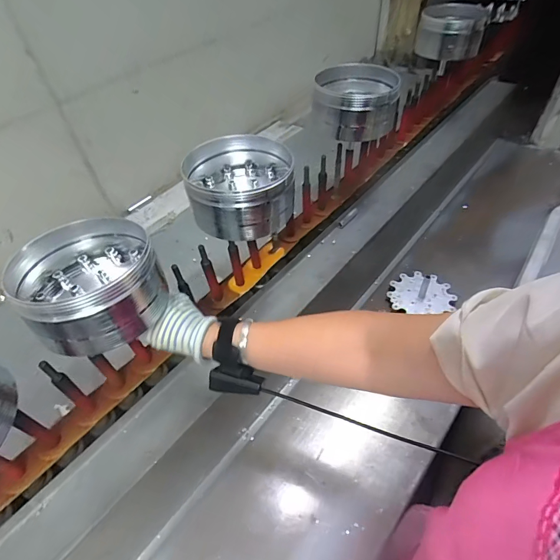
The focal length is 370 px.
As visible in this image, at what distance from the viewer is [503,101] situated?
1.29m

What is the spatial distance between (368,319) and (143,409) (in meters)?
0.37

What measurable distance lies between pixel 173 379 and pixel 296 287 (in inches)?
10.79

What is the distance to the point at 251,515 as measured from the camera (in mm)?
613

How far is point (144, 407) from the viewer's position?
21.97 inches

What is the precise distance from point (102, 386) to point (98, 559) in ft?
0.81

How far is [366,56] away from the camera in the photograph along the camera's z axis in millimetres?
1777

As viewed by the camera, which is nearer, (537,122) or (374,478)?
(374,478)

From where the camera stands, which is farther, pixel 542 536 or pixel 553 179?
pixel 553 179

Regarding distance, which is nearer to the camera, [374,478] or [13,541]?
[13,541]

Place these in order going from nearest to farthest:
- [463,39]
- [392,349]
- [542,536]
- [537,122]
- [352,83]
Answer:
1. [542,536]
2. [392,349]
3. [352,83]
4. [463,39]
5. [537,122]

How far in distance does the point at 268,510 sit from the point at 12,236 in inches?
27.25

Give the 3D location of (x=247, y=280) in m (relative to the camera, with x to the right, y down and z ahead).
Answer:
(-0.062, 0.002, 0.704)

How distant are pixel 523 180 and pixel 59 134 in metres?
1.43

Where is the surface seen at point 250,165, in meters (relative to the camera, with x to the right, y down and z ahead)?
(-0.052, -0.200, 0.647)

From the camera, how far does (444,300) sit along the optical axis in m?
0.89

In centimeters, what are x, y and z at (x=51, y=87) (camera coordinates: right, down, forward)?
(-42.6, -35.9, 69.3)

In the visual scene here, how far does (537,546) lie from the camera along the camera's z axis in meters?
0.18

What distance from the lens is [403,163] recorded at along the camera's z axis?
1.01m

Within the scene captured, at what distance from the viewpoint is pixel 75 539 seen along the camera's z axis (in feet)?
1.48

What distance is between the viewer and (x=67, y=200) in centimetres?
75.2

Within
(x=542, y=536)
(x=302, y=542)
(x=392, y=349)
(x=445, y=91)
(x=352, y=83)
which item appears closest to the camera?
(x=542, y=536)

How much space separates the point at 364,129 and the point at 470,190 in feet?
2.44
